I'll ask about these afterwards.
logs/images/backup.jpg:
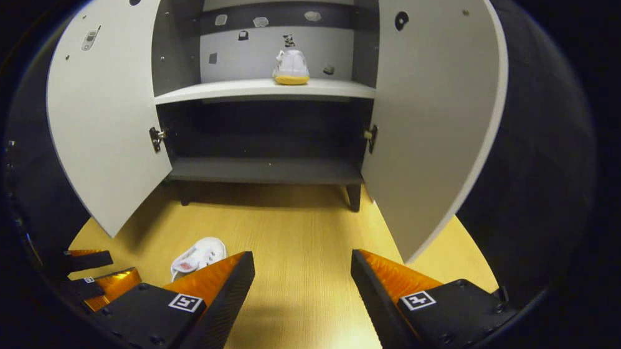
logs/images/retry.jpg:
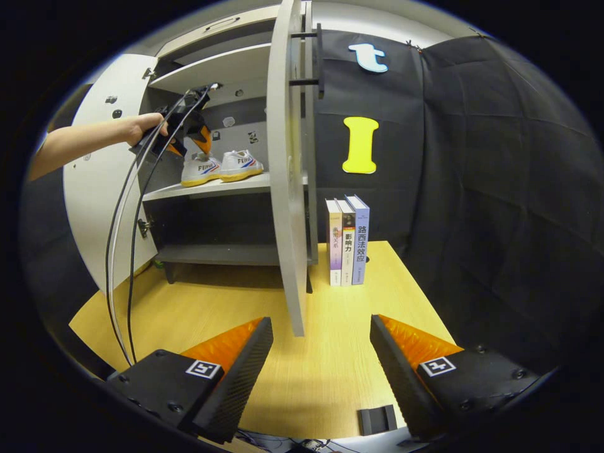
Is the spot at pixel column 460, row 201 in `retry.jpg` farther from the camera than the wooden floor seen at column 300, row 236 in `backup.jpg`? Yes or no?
Yes
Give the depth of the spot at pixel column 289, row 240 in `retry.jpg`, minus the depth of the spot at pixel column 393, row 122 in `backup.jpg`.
-0.100 m
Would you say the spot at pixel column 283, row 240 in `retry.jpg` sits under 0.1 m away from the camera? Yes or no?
No
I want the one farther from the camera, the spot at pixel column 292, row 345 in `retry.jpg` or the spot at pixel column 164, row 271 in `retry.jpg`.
The spot at pixel column 164, row 271 in `retry.jpg`
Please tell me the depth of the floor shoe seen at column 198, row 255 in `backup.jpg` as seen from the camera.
~0.292 m
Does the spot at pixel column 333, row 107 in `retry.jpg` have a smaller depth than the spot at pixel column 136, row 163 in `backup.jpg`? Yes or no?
No
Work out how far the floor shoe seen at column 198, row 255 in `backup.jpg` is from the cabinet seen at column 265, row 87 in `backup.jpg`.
~0.366 m
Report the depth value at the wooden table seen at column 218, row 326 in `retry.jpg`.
~0.405 m
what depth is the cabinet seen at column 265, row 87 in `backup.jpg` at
~0.314 m
